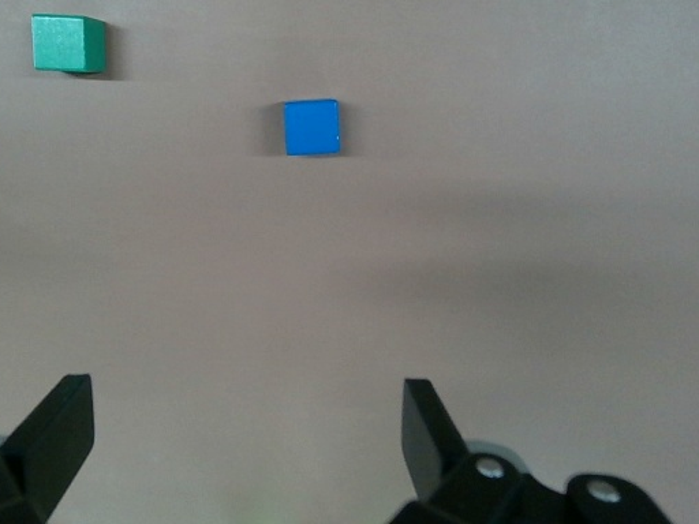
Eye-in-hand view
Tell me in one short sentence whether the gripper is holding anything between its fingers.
No, there is nothing between the gripper's fingers.
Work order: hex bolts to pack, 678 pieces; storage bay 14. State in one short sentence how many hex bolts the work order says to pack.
The work order says to pack 678 pieces.
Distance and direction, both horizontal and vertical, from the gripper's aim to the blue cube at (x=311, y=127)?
Right by 0.035 meters; up by 0.087 meters
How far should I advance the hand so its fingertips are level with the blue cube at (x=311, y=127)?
Roughly 0.337 meters
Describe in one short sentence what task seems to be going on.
A gripper seems to be getting ready to pick up or move small blocks on a flat surface.
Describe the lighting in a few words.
Soft, fairly dim light with faint shadows.
